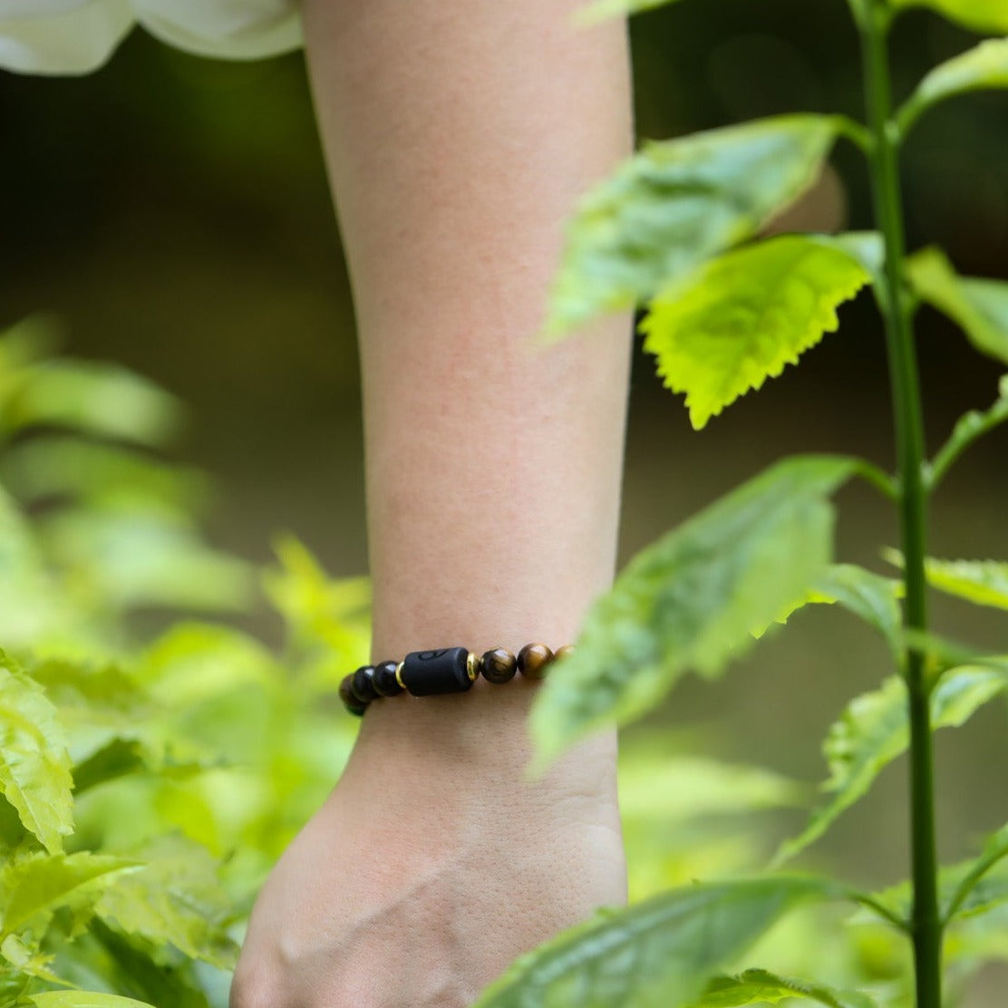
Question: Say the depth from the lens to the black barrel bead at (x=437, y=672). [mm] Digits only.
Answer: 484

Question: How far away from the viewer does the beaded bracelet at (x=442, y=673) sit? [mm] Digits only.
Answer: 483

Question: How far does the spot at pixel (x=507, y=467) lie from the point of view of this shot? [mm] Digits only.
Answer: 493

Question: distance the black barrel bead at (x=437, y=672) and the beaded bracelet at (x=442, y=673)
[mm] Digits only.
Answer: 2

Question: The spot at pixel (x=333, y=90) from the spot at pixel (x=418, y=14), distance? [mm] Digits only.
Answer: 36

